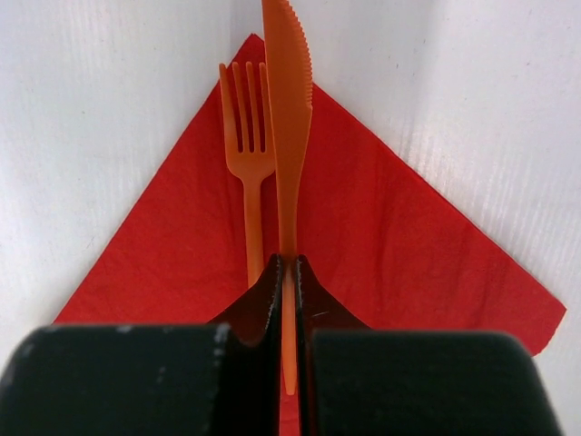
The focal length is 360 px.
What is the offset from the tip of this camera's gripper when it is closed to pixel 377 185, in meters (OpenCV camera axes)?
(0.037, -0.032, 0.003)

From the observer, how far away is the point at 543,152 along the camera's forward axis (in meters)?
0.147

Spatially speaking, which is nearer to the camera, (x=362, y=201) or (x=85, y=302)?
(x=362, y=201)

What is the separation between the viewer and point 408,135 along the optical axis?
147 millimetres

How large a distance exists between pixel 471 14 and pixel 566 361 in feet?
0.568

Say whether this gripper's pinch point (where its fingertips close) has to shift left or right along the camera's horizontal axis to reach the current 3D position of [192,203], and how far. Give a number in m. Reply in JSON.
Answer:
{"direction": "left", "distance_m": 0.044}

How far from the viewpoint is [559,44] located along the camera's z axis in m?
0.135

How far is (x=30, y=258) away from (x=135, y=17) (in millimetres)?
123

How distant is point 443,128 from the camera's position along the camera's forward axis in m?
0.145

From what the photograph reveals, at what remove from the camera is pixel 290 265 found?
5.28 inches

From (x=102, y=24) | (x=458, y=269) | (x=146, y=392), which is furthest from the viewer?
(x=458, y=269)

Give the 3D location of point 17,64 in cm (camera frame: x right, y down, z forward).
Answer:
(-11.2, -6.4, 14.3)

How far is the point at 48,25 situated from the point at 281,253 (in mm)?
128

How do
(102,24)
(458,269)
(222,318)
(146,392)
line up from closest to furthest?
(146,392)
(222,318)
(102,24)
(458,269)

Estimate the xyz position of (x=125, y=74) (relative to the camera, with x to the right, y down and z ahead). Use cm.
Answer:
(-6.8, -5.9, 14.2)

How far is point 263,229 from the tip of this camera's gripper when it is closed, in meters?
0.021

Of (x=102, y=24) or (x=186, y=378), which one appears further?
(x=102, y=24)

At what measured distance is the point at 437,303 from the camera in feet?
0.561

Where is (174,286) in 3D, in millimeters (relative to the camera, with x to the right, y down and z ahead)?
(-58, 32, 171)

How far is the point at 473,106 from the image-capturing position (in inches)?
5.60

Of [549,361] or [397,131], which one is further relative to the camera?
[549,361]

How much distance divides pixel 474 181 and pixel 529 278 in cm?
5.6

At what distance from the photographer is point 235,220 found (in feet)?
0.523

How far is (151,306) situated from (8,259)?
0.072 metres

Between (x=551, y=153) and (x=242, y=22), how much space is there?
0.137m

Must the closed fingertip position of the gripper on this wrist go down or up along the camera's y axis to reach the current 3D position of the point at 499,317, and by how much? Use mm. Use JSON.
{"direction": "down", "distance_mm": 30}

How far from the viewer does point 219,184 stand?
0.507ft
